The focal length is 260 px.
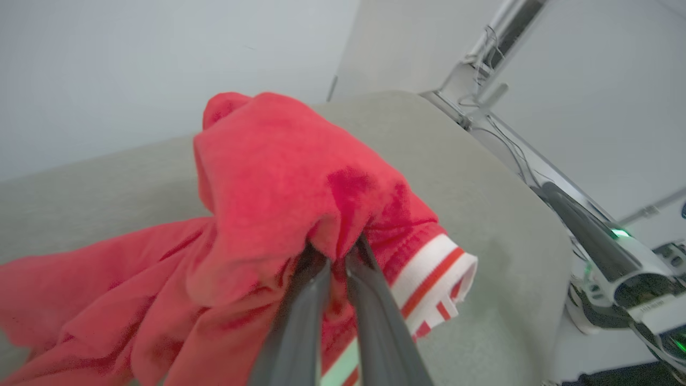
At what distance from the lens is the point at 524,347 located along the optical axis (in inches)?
11.61

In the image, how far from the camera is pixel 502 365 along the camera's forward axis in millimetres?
272

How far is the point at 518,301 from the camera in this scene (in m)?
0.332

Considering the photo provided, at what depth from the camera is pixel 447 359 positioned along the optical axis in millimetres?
255

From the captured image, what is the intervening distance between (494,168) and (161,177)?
53.8cm

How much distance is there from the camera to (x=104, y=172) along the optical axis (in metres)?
0.266

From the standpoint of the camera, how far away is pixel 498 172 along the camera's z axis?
49.9cm

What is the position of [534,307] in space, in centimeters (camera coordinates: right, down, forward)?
(25.4, 16.1, 33.6)

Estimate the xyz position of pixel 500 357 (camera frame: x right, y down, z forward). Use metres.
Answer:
(0.173, 0.187, 0.276)

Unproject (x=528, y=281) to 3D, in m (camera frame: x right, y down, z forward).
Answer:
(0.262, 0.135, 0.360)

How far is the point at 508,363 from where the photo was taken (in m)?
0.276

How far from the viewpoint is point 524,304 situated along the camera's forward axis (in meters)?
0.333

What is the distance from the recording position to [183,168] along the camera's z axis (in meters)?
0.296
